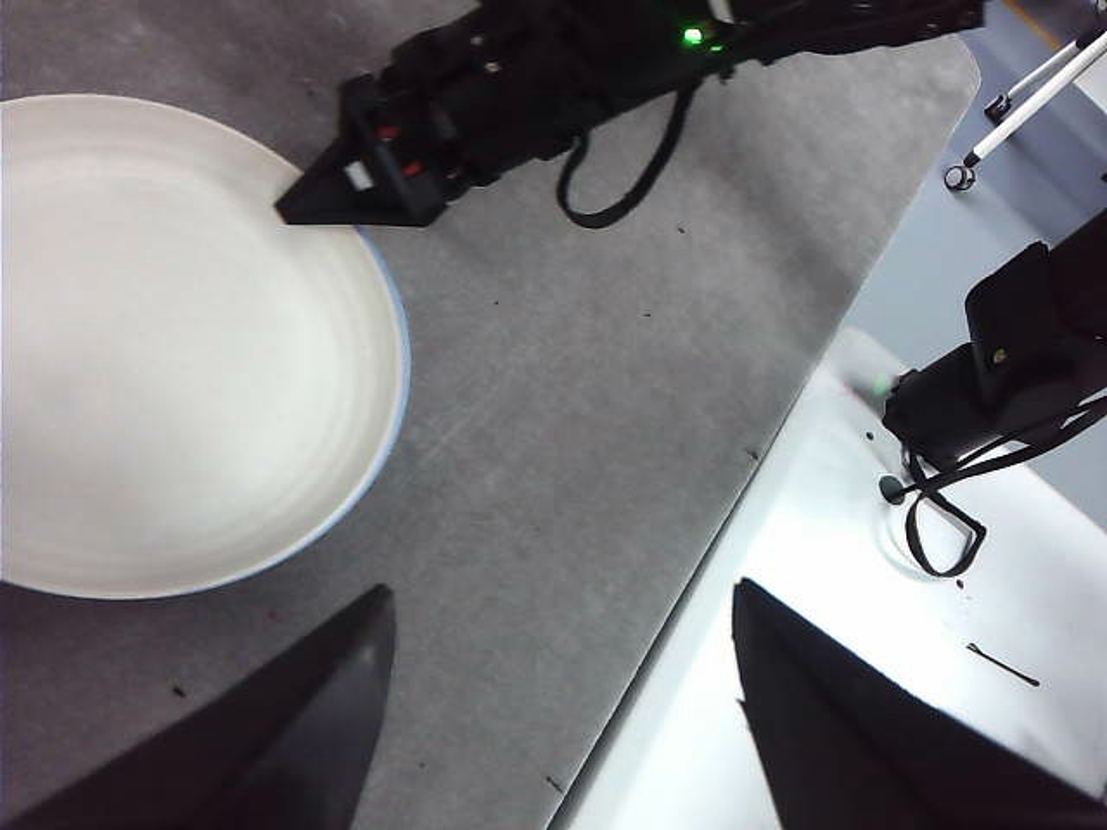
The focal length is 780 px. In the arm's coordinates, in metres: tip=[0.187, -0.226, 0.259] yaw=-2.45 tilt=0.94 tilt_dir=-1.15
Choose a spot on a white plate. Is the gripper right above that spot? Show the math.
White plate: at (156, 344)
Where the gripper would land: (364, 774)
Gap right in the image ≈ -0.108 m
Gap up in the image ≈ 0.150 m
Image right, in the arm's axes = (cos(yaw), sin(yaw)) = (cos(-2.45), sin(-2.45)) = (-0.770, -0.638)
Image up, in the arm's axes = (-sin(yaw), cos(yaw)) = (0.638, -0.770)
Move = gap right · image right + gap up · image up = -0.108 · (-0.770, -0.638) + 0.150 · (0.638, -0.770) = (0.179, -0.047) m
New position = tip + move = (0.187, -0.226) + (0.179, -0.047) = (0.366, -0.273) m
Length of the move = √(0.179² + (-0.047)²) = 0.185 m
Lined up (within 0.02 m)? 0.185 ≥ 0.02, so no
